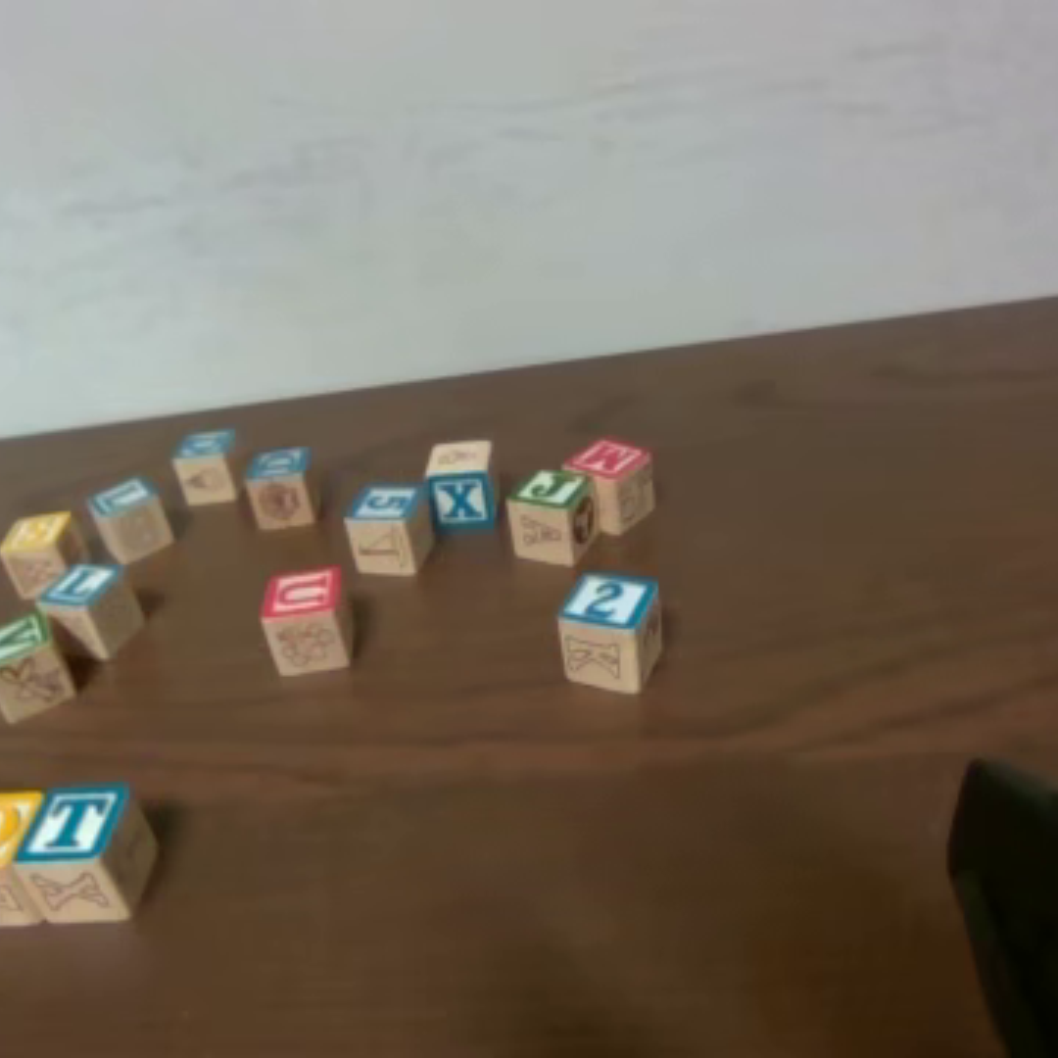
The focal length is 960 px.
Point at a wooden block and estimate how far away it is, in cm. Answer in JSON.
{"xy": [612, 606], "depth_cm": 34.2}
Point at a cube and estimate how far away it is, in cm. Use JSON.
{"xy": [307, 603], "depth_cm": 38.0}
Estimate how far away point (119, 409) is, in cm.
65.7
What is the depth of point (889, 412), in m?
0.49
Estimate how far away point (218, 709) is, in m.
0.38
